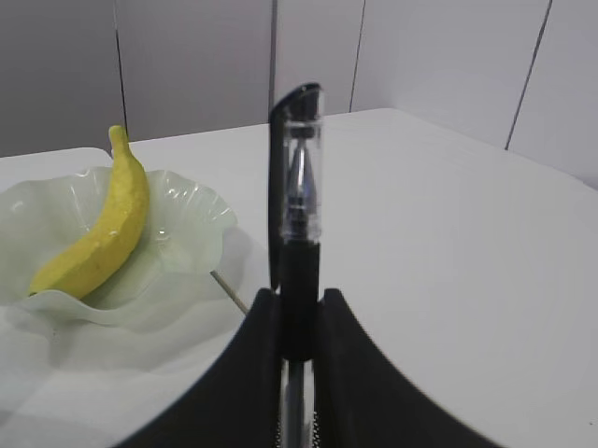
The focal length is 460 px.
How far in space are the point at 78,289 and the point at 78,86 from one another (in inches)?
36.50

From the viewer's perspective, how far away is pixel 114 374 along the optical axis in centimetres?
32.1

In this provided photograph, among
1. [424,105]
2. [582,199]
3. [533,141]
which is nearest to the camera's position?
[582,199]

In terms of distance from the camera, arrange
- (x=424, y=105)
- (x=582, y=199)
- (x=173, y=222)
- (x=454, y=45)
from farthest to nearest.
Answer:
1. (x=424, y=105)
2. (x=454, y=45)
3. (x=582, y=199)
4. (x=173, y=222)

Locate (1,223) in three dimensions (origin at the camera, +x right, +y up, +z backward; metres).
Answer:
(-0.262, -0.015, -0.404)

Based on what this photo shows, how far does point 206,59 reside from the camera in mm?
1260

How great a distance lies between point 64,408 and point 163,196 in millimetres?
230

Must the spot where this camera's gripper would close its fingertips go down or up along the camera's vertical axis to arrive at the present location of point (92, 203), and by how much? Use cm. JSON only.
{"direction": "up", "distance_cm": 2.9}

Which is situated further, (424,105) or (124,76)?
(124,76)

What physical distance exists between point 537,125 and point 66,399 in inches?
30.17

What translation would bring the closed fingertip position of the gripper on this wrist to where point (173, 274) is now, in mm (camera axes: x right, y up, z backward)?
(-91, -24, -210)

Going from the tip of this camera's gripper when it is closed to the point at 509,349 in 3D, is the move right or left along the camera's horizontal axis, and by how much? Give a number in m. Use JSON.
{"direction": "right", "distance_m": 0.170}

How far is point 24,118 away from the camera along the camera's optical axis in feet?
3.587

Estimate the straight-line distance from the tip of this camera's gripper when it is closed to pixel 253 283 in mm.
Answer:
311

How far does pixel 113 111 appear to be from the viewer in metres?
1.197

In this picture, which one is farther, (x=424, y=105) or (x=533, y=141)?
(x=424, y=105)

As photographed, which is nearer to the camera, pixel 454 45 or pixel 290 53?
pixel 454 45

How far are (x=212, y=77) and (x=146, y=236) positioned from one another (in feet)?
3.032

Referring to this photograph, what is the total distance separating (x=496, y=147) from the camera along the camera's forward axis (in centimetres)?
83.0

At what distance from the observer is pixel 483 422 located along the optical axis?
31.0 cm

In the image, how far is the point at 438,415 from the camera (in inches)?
2.61

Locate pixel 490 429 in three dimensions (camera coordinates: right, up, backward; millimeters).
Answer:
(125, -147, -305)

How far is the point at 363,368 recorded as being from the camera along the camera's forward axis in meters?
0.080

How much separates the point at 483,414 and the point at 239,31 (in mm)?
1178

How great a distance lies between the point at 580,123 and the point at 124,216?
26.58 inches

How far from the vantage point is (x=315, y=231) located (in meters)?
0.112

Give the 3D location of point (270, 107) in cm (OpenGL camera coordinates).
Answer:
(-9.5, 31.0, -143.9)
